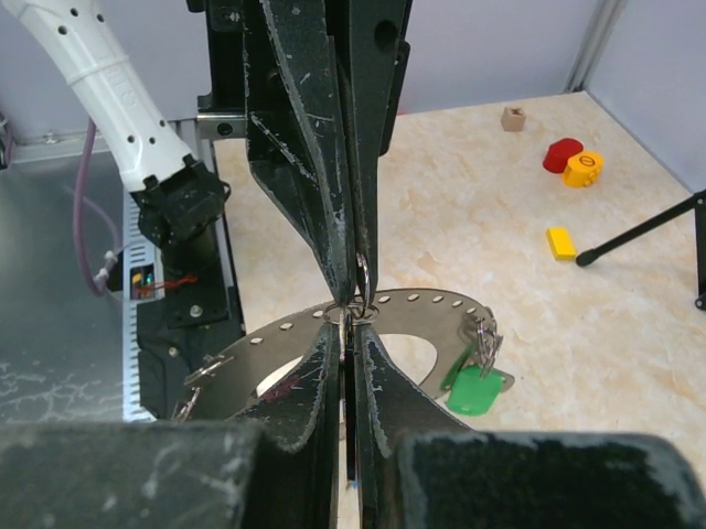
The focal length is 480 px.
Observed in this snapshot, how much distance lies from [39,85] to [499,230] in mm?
686

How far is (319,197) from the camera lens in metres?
0.156

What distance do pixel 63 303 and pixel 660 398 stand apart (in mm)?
687

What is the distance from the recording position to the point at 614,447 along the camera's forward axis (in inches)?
1.27

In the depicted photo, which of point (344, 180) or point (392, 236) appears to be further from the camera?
point (392, 236)

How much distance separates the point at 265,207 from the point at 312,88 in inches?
21.89

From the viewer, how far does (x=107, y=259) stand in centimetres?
59.6

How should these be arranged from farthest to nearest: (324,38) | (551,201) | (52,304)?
(551,201), (52,304), (324,38)

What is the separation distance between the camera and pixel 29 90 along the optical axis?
686 millimetres

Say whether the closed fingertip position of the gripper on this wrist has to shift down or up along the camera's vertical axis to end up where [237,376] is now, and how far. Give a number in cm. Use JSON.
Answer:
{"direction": "down", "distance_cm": 2.2}

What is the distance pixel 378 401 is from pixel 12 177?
793 mm

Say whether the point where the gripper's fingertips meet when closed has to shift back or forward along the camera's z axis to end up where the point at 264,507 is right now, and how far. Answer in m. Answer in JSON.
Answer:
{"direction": "back", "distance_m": 0.112}

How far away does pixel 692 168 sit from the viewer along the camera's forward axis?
0.760m

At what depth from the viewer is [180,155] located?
0.479 m

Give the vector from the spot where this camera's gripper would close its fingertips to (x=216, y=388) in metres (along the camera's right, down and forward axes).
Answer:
(-0.052, 0.027, 0.037)

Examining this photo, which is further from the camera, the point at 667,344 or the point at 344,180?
the point at 667,344

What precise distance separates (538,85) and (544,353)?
2.067ft

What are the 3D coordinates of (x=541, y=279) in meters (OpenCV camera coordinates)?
(0.245, 0.019, 0.615)

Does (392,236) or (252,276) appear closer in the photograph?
(252,276)

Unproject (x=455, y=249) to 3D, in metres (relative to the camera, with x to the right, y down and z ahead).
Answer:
(0.138, -0.020, 0.640)

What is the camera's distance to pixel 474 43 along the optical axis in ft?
2.735

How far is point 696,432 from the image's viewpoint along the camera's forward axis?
0.493 metres

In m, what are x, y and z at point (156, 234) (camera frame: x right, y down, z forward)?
(-0.203, -0.031, 0.496)

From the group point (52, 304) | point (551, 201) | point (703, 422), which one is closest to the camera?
point (703, 422)

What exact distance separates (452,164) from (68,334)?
57.4 centimetres

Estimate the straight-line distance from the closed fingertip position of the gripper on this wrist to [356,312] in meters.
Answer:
0.007

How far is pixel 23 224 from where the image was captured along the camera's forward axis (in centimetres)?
63.5
